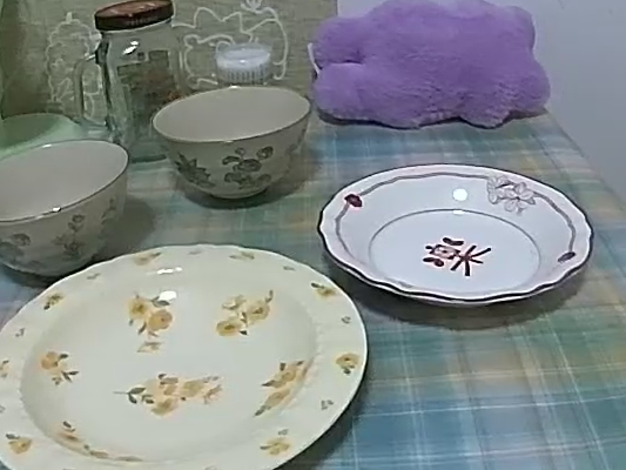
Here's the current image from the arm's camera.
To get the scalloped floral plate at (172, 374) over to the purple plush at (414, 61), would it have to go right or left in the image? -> right
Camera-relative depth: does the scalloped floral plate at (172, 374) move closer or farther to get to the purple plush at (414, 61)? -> farther
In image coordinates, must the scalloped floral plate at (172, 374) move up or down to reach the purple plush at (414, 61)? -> up
